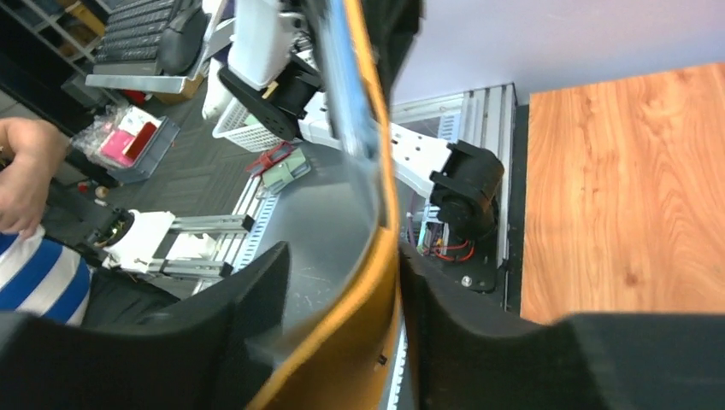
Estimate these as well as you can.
Pixel <299, 271> has a depth from the camera of 25.4in.
When pixel <534, 272> and pixel <129, 129> are compared by camera distance, the farther is pixel <129, 129>.
The z-distance from the camera to pixel <211, 40> is 18.4in.
The 3D distance between pixel <401, 31> and pixel <299, 271> comes to 20.2in.
Compared with pixel <401, 31>, pixel <568, 152> is farther from the lens by 13.7in.
The distance between the lens and pixel <59, 32> is 143.6in.
